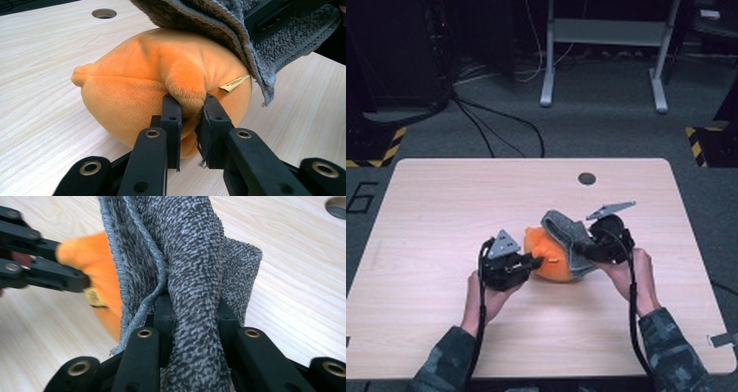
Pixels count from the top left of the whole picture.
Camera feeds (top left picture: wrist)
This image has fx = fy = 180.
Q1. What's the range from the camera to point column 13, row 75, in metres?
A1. 0.228 m or so.

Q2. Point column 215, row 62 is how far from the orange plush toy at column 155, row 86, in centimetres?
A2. Somewhere around 4.7 cm.

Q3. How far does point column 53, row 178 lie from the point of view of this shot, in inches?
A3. That's 6.1 in.

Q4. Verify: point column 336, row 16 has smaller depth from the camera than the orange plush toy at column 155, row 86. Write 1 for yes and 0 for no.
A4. 0

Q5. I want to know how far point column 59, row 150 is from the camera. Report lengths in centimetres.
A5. Looks like 17.1 cm.

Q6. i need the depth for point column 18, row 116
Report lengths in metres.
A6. It's 0.190 m away.

